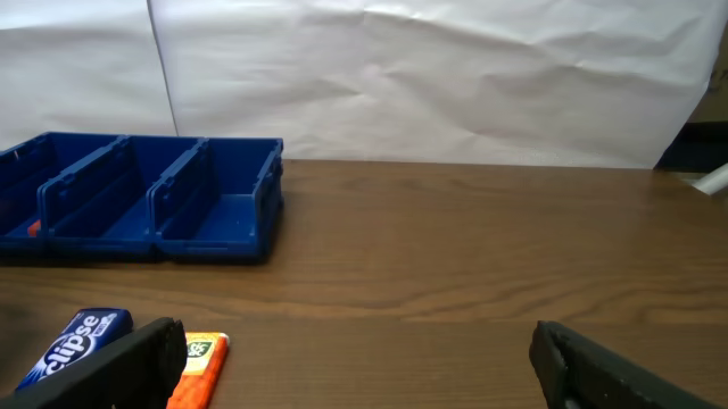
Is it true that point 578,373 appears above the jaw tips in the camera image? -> No.
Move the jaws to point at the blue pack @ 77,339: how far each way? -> It needs 203 millimeters to the left and 131 millimeters down.
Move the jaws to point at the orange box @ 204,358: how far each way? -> It needs 114 millimeters to the left and 144 millimeters down.
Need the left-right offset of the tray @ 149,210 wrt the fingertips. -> Roughly 201 millimeters to the left.
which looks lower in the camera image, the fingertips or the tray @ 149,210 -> The fingertips are lower in the camera image.
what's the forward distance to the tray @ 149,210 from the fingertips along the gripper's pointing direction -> 223 millimeters.
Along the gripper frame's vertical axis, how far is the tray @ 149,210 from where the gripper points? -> The up/down offset of the tray @ 149,210 from the tool axis, in the gripper's own frame, is 91 millimeters down.
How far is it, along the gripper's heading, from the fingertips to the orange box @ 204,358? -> About 105 millimeters along the axis.
